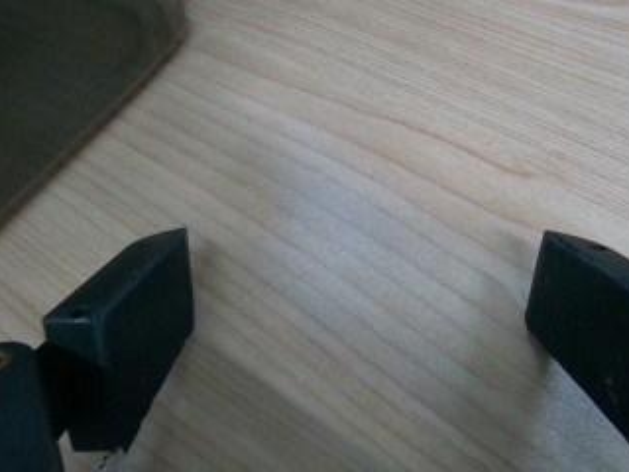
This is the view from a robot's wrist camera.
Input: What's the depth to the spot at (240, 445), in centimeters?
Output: The spot at (240, 445) sits about 8.9 centimeters away.
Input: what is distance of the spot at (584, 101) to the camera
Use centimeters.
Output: About 13.3 centimeters.
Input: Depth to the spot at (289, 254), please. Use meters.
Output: Roughly 0.109 meters.
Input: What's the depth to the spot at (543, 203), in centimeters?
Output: Approximately 11.5 centimeters.
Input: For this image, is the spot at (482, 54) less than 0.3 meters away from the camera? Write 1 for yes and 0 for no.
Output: 1
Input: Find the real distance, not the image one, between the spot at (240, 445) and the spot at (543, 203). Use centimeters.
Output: Best guess: 9.8 centimeters.
